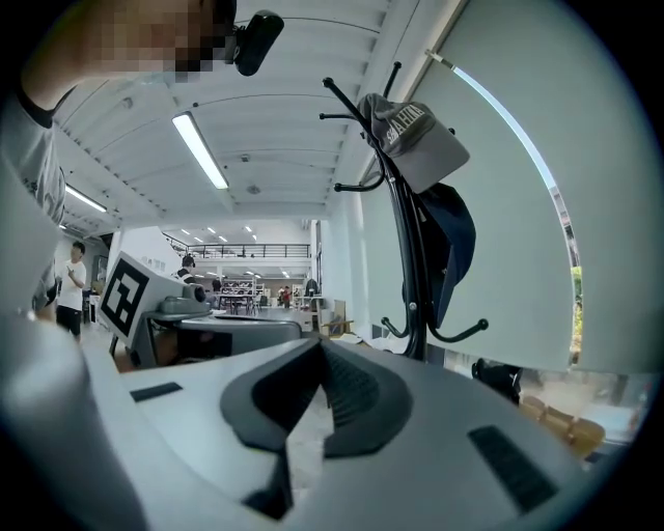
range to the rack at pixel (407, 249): 0.26 m
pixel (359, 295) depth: 1.76 m
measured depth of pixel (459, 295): 0.68 m
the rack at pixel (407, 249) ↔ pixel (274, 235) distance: 3.35 m
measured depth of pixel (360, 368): 0.07 m
